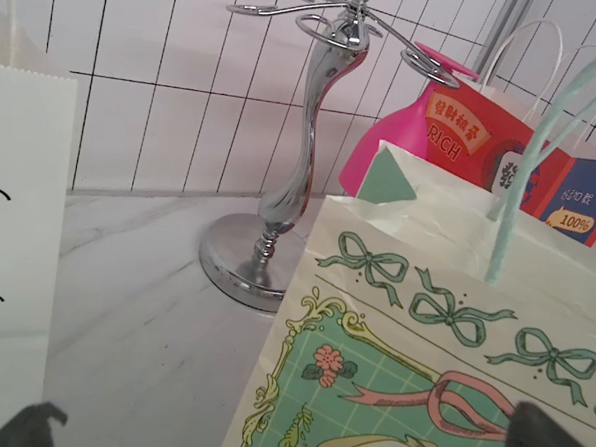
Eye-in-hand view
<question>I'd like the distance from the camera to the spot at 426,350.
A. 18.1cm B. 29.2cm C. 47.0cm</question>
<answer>A.</answer>
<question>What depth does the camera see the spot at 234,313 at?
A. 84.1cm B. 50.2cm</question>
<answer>B.</answer>
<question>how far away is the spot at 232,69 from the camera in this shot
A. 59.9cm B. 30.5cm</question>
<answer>A.</answer>
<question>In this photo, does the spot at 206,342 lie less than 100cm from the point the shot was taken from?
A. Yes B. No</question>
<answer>A.</answer>
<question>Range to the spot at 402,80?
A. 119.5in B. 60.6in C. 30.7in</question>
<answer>C.</answer>
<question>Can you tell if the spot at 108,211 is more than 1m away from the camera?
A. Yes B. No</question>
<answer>B.</answer>
